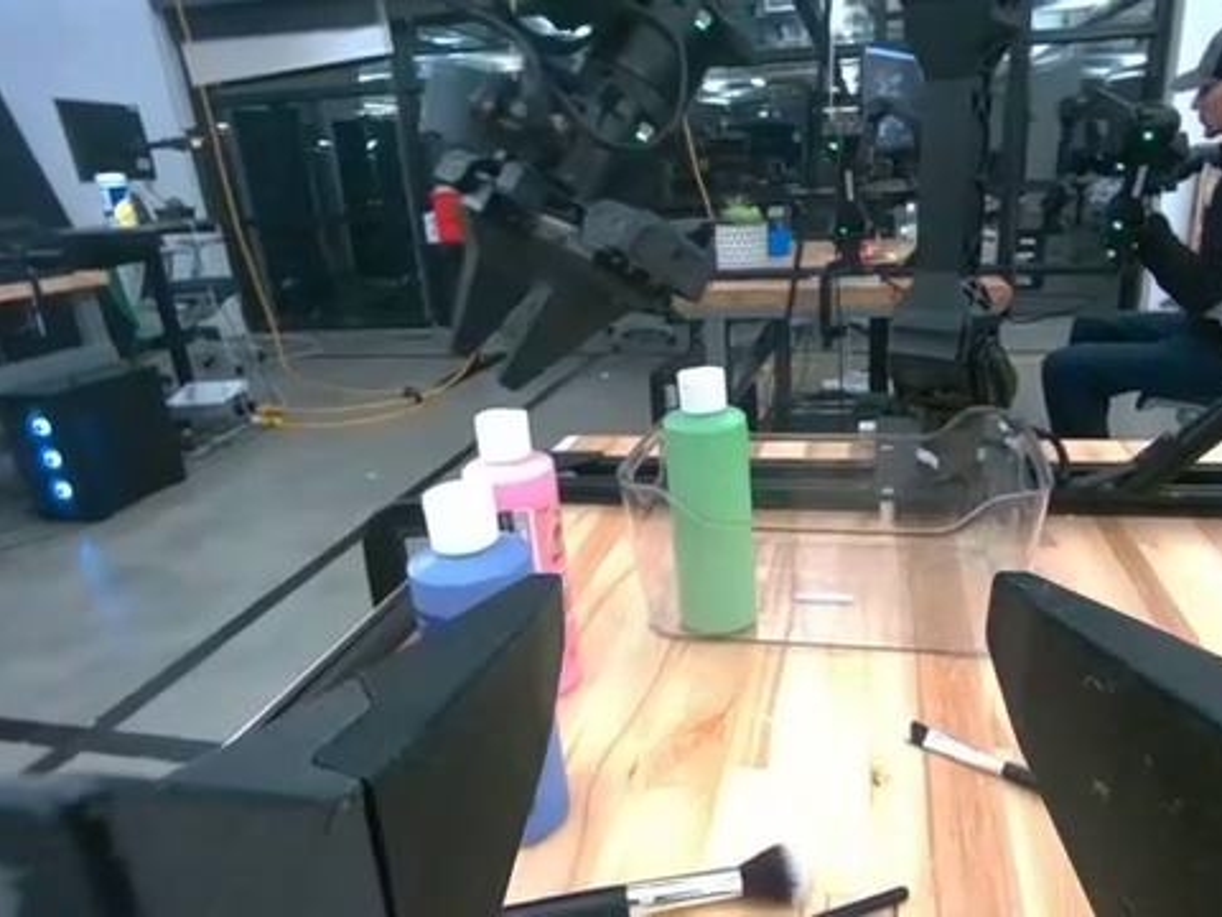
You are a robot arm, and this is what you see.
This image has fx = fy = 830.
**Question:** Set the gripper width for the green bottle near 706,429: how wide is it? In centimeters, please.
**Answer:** 4.3 centimeters

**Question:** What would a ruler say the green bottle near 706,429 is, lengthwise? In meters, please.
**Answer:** 0.164 meters

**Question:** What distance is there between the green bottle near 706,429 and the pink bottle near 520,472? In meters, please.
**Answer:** 0.106 meters

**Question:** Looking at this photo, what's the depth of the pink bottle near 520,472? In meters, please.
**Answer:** 0.424 meters

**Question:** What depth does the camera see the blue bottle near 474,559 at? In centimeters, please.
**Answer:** 32.4 centimeters

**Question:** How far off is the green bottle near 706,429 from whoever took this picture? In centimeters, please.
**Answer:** 46.5 centimeters

